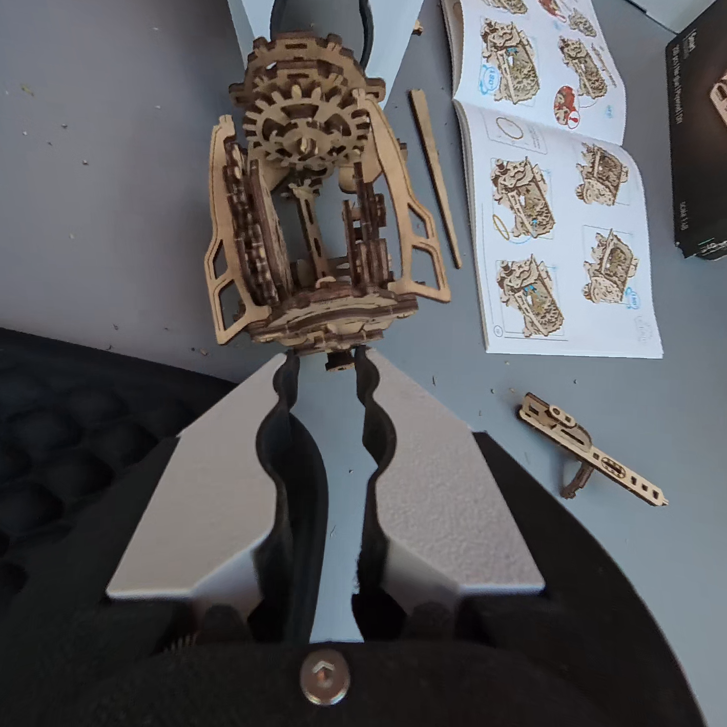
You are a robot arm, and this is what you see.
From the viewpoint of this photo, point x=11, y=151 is 0.15 metres away.
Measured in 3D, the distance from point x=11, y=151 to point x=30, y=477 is 0.12 metres.
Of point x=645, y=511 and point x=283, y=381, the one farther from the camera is point x=645, y=511.
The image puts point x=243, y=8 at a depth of 0.15 metres.
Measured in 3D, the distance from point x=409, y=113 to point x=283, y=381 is 0.19 metres.
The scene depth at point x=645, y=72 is 0.36 metres.
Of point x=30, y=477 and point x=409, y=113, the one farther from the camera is point x=409, y=113.
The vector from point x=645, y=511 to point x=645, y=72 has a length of 0.33 metres.
